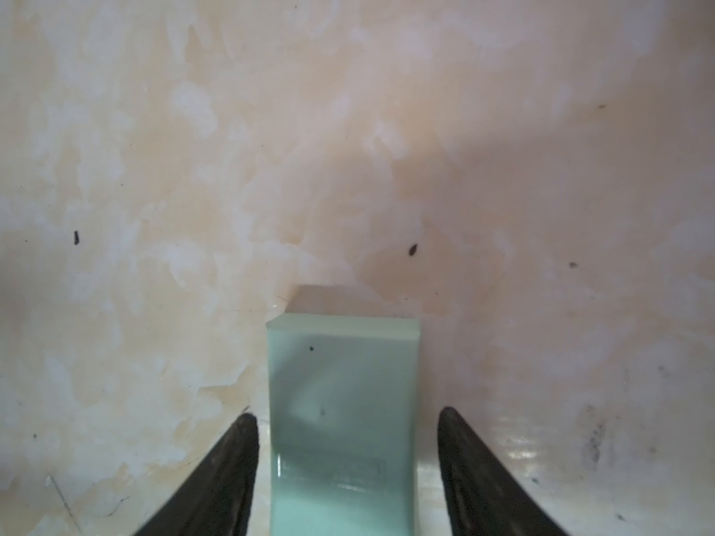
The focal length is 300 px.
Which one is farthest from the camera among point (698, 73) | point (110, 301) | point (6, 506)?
point (6, 506)

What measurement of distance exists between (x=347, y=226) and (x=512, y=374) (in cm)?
7.4

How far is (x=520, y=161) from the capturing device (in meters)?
0.099

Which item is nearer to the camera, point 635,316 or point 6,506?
point 635,316

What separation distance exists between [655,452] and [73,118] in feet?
0.838

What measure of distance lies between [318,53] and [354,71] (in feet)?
0.052

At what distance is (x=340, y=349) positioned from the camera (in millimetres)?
98

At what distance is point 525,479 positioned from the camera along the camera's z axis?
0.345 feet

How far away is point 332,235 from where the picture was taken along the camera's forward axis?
0.113m

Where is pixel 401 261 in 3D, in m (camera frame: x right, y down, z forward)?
(0.015, -0.002, 0.108)

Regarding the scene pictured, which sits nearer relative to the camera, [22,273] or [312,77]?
[312,77]

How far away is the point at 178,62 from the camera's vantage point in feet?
0.396

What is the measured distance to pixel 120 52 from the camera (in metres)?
0.126

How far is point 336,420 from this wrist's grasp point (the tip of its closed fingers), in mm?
6

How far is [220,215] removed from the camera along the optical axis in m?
0.121

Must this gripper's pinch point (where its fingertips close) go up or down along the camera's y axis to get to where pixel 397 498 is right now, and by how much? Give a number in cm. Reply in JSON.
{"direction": "down", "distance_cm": 2.0}

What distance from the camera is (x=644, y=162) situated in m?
0.093

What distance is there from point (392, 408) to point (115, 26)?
0.612ft

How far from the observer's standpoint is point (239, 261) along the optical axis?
121 mm

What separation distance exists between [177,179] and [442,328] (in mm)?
121

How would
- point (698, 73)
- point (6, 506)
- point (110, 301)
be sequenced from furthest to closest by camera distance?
1. point (6, 506)
2. point (110, 301)
3. point (698, 73)

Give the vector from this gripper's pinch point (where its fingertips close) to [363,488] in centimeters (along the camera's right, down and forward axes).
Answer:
(0.4, 1.9, 0.3)

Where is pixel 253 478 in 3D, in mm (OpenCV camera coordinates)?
(-32, 60, 94)

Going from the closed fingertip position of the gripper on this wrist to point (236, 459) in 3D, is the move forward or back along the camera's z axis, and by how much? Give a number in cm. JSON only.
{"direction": "back", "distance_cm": 2.1}

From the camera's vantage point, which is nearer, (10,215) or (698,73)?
(698,73)

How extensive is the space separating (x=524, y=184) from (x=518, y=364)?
2.19 inches

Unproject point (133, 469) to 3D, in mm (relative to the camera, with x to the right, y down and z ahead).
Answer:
(-103, 86, 137)
